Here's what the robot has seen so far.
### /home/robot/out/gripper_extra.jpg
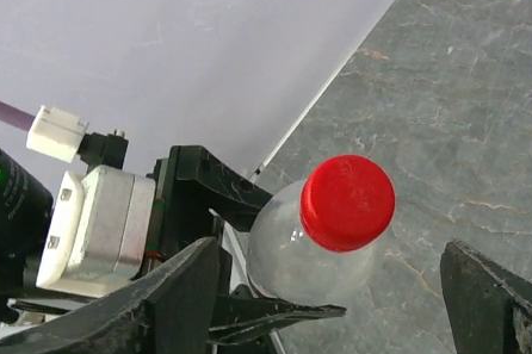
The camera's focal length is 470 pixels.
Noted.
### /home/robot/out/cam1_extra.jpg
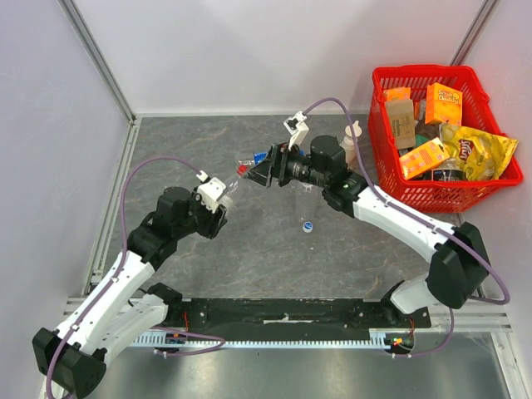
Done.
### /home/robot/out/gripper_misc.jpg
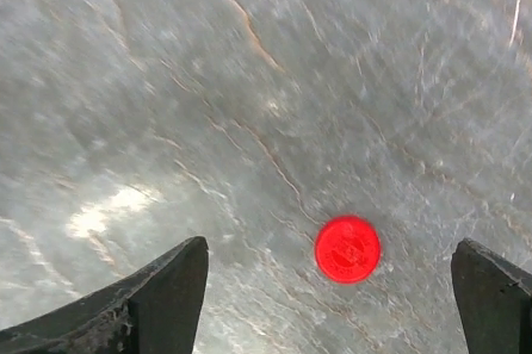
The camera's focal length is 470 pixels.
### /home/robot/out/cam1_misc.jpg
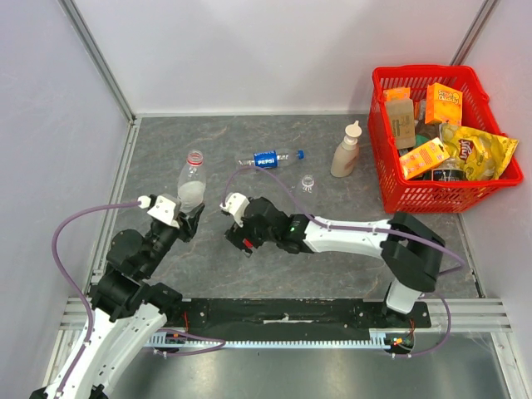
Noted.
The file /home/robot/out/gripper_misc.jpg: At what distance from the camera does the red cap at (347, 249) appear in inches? I'd say 8.6 inches.
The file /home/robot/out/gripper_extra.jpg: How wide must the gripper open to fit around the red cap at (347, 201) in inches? Close to 1.3 inches.
